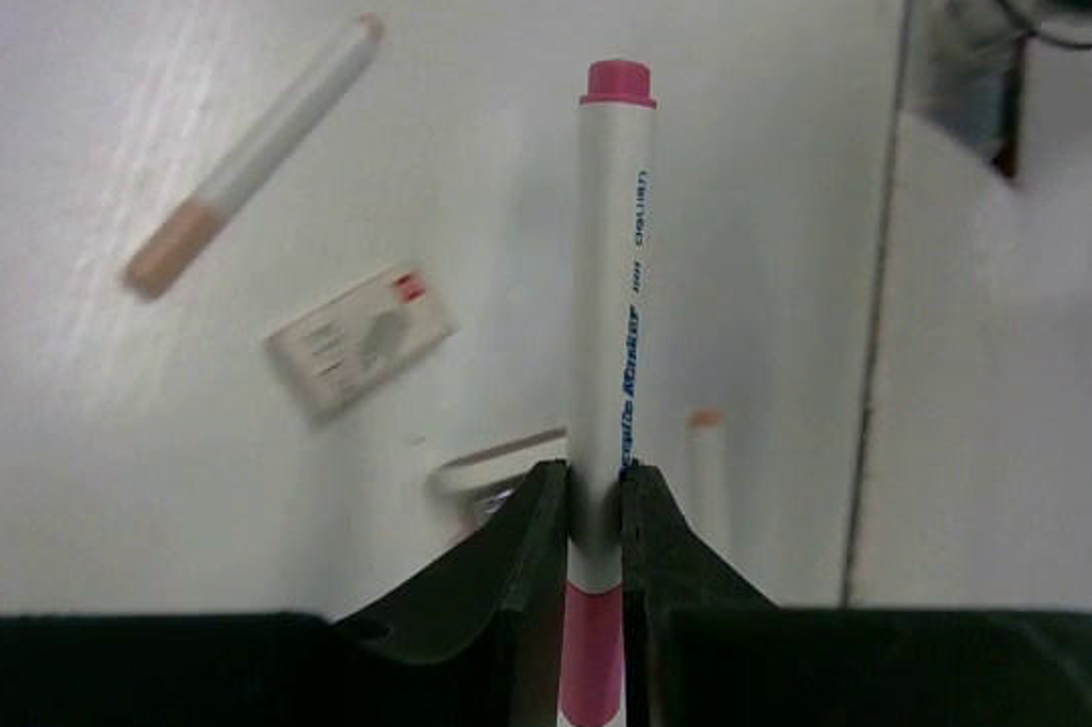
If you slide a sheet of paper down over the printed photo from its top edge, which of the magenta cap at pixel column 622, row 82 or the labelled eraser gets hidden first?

The magenta cap.

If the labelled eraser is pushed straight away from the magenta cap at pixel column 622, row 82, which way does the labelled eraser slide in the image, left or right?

Left.

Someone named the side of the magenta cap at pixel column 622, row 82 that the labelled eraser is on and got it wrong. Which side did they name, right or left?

Right.

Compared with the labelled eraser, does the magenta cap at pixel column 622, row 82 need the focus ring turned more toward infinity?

No.

